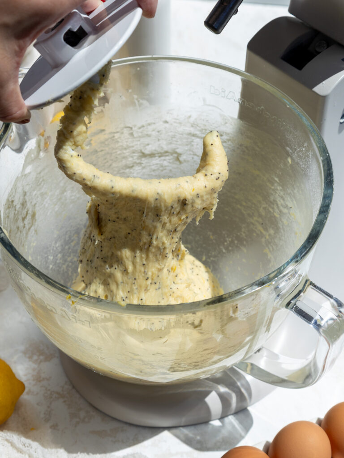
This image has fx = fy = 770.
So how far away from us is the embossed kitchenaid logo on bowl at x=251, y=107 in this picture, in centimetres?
Approximately 55.3 centimeters

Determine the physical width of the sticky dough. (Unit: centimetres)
Approximately 10.7 centimeters

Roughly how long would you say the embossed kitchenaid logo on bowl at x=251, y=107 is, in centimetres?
Approximately 6.7 centimeters

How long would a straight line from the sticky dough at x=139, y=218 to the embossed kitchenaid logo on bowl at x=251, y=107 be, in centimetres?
Approximately 12.7 centimeters

